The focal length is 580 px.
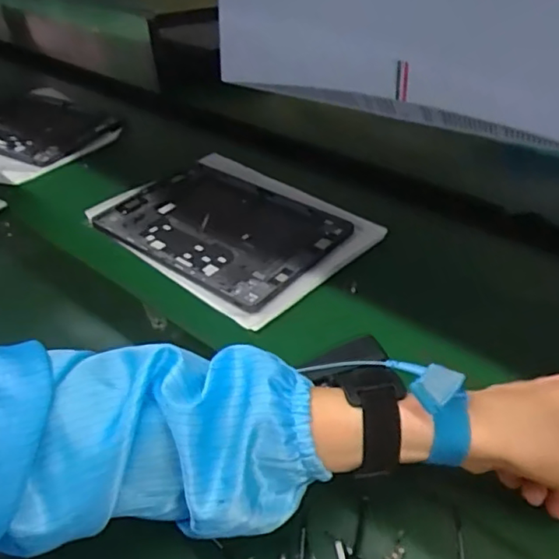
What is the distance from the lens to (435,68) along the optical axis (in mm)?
611

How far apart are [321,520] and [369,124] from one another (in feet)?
1.839

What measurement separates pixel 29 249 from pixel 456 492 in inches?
19.24

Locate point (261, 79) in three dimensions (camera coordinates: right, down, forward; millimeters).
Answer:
(-21, -226, 661)

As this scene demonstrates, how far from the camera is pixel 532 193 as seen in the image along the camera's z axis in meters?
0.835

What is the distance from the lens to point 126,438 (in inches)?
12.29

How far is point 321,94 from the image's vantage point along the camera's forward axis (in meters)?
0.628

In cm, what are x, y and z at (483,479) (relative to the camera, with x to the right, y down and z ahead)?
(13.8, 13.5, 39.5)

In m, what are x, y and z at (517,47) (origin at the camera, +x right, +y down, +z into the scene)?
(0.235, -0.229, 0.577)

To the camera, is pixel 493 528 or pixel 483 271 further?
pixel 483 271

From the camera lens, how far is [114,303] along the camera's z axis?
23.16 inches

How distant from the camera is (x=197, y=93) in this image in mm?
884

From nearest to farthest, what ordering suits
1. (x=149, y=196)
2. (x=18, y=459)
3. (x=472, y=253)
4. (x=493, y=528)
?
(x=18, y=459) < (x=493, y=528) < (x=472, y=253) < (x=149, y=196)

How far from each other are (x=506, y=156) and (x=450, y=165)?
0.076 m

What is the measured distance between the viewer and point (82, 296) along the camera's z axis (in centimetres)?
59.2

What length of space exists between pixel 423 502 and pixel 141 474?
18.5 centimetres

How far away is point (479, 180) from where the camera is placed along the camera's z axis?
33.02 inches

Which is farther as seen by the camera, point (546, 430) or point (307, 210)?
point (307, 210)

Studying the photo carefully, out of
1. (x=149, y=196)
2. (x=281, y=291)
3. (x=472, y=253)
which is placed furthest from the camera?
(x=149, y=196)

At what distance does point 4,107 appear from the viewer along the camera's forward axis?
0.917 metres

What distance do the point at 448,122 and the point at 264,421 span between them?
15.23 inches

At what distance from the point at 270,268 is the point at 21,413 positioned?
0.318 meters

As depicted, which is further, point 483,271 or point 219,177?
point 219,177
